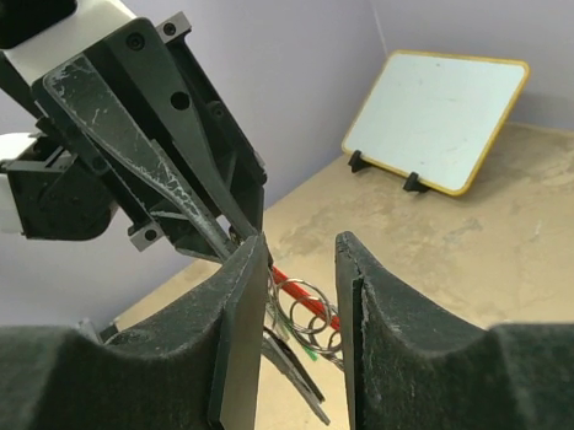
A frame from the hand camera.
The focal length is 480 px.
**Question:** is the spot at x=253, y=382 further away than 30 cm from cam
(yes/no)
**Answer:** No.

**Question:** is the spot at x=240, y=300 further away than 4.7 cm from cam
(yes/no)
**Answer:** Yes.

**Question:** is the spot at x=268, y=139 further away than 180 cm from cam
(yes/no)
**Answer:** No.

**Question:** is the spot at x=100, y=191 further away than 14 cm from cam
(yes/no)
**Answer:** Yes.

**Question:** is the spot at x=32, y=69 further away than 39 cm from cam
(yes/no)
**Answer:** No.

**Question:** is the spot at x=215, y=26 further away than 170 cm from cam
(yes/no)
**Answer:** No.

